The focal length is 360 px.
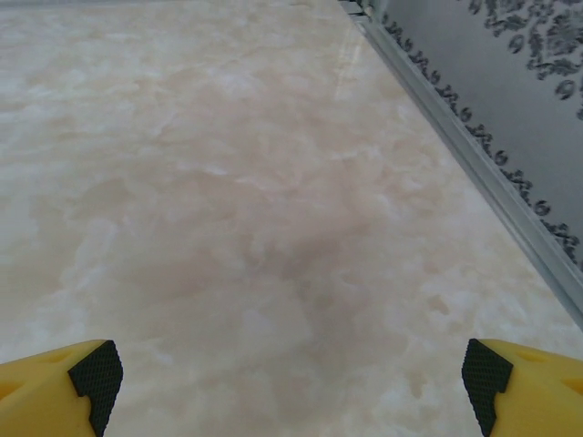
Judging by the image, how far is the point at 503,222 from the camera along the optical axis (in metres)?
0.256

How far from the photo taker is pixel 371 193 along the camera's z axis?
254 millimetres

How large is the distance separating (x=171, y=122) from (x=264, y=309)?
158 millimetres

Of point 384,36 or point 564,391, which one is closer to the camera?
point 564,391

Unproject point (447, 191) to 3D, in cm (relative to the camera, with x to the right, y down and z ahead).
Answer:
(11.6, -2.3, 26.5)

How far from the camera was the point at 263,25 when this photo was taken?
1.140 ft

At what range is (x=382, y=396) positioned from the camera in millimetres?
184

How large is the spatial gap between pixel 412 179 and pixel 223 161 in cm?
13.9

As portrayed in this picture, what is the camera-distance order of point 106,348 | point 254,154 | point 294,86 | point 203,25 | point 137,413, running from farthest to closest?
point 203,25 → point 294,86 → point 254,154 → point 137,413 → point 106,348

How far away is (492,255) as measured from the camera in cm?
24.0

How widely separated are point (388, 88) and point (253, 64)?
0.122 m

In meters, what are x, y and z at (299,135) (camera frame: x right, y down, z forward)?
(0.006, -0.067, 0.275)

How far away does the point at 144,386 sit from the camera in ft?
0.566

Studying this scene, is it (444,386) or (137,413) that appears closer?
(137,413)

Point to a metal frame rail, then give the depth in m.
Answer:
(474, 164), 0.284 m

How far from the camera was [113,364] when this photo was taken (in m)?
0.091

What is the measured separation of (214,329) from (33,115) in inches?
8.04

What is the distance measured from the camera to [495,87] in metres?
0.327
